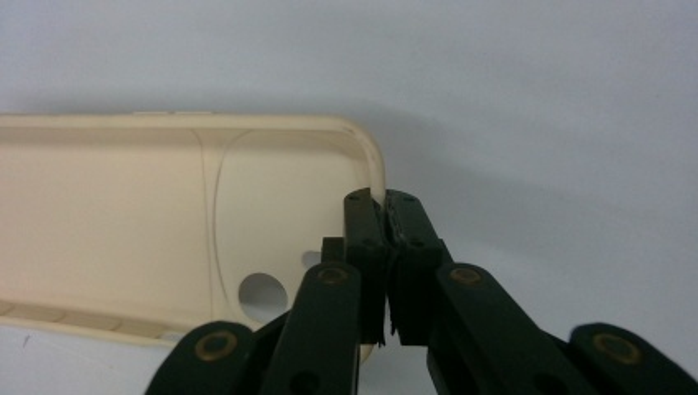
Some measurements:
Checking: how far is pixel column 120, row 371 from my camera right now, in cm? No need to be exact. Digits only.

16

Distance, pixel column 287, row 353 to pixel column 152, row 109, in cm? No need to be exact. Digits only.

14

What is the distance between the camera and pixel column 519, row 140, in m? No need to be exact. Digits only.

0.14

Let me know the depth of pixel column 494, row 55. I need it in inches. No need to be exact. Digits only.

6

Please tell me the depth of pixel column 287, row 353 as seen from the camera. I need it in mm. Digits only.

52

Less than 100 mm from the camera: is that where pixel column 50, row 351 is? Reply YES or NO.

NO

